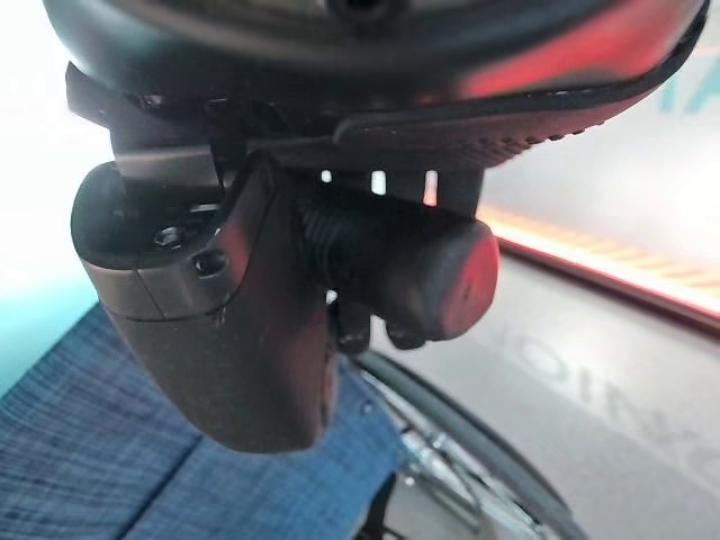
nearer the camera, pixel (342, 343) or pixel (701, 371):
pixel (342, 343)
closer to viewer pixel (701, 443) vs pixel (511, 144):
pixel (511, 144)
deeper of pixel (644, 39) and pixel (388, 297):
pixel (388, 297)
viewer distance to pixel (483, 141) (centimeters):
6.3
Euclidean distance pixel (701, 371) to pixel (511, 144) (centimeters):
84.2
